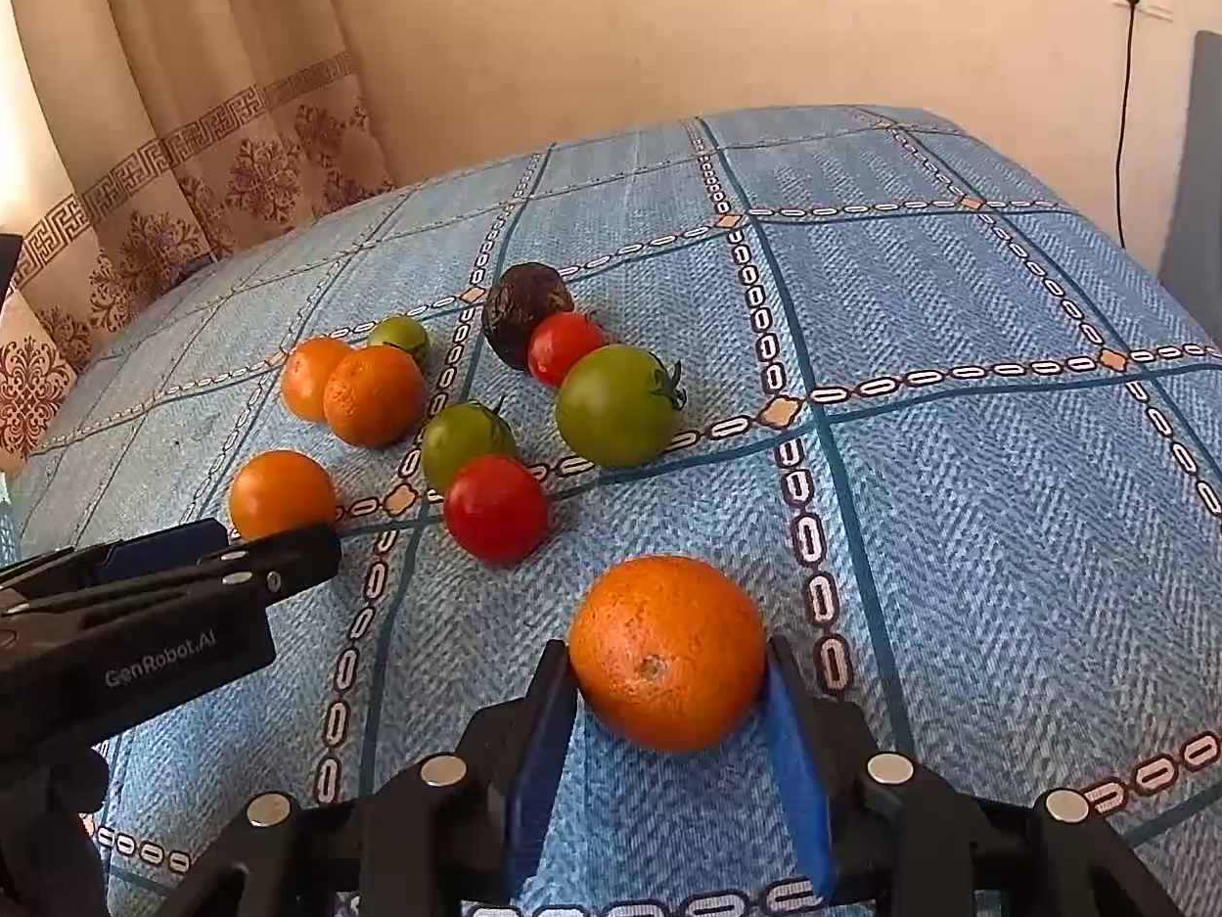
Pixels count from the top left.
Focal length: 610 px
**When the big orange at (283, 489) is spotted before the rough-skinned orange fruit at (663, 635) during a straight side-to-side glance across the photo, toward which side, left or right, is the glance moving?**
right

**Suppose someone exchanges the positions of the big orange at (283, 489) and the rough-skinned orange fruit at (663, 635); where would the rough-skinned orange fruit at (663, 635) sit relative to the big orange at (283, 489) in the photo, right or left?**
left

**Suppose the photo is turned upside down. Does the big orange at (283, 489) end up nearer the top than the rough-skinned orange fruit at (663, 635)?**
no

